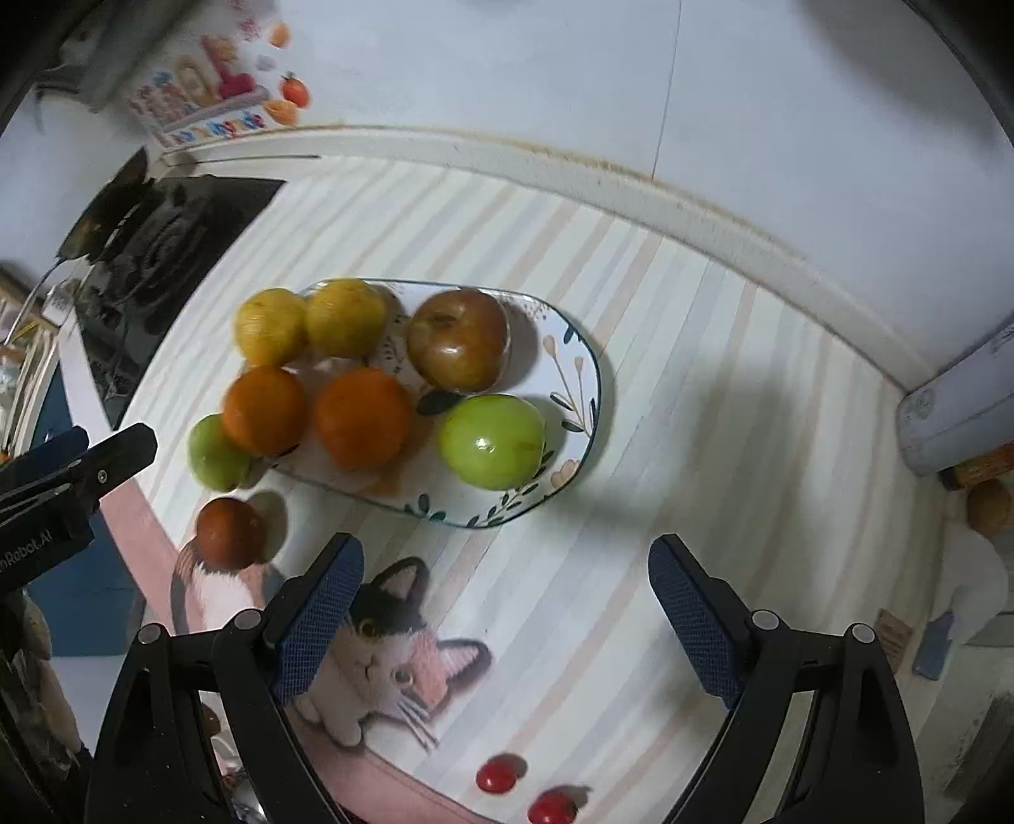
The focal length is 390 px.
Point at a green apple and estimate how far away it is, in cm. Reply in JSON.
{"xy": [491, 438], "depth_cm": 19.7}
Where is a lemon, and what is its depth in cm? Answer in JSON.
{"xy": [346, 313], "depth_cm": 23.4}
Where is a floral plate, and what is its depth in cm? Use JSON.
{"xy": [551, 370], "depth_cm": 25.3}
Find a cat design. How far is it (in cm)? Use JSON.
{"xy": [385, 665], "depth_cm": 21.8}
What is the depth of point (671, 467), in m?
0.238
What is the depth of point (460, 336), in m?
0.209
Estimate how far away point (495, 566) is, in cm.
23.2
